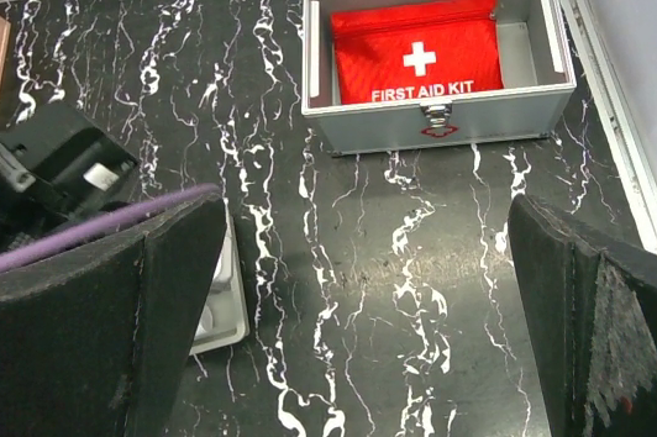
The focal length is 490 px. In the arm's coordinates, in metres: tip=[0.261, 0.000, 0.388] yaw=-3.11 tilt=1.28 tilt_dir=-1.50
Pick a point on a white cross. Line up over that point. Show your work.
White cross: at (418, 59)
Going straight down, the gripper lands at: (428, 307)
Gap right in the image ≈ 0.002 m
Gap up in the image ≈ 0.257 m
Image right, in the arm's axes = (cos(yaw), sin(yaw)) = (cos(-3.11), sin(-3.11)) = (-1.000, -0.032)
Image up, in the arm's axes = (-sin(yaw), cos(yaw)) = (0.032, -1.000)
Move = gap right × image right + gap up × image up = 0.002 × (-1.000, -0.032) + 0.257 × (0.032, -1.000) = (0.006, -0.257) m
Target = tip + move = (0.261, 0.000) + (0.006, -0.257) = (0.267, -0.257) m
Distance to move = √(0.006² + (-0.257)²) = 0.257 m
Lined up already (within 0.02 m)? 0.257 ≥ 0.02, so no
